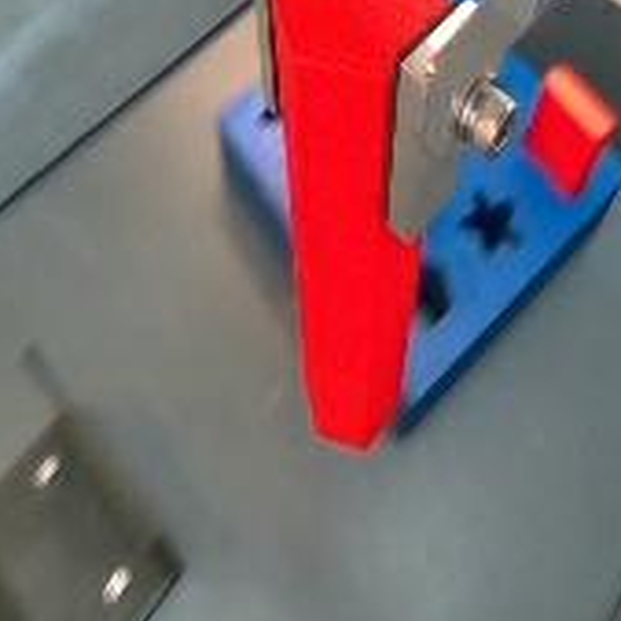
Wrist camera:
(1) quick q: the spot at pixel 170,560 farther from cam than the spot at pixel 9,321?
Solution: no
(2) Range to the spot at pixel 130,519? I need it in centimeters.
Solution: 33.5 centimetres
(3) For the spot at pixel 79,207 and the spot at pixel 567,457, how much farther from the camera is the first? I need it in centimeters.
Solution: 7.2 centimetres
